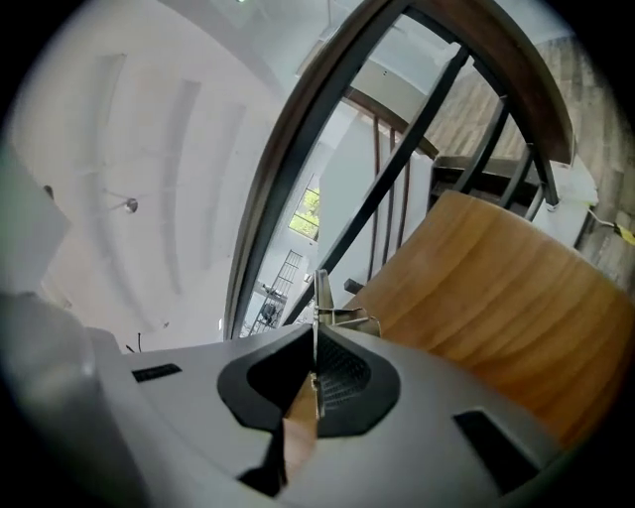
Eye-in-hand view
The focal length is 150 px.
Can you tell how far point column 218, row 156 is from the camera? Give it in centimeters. 299 cm.
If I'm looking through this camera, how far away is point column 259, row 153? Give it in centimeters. 450 cm.
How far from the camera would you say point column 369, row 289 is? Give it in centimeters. 30 cm.
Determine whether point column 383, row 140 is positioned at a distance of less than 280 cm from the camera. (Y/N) Y.
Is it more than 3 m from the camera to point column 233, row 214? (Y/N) Y.
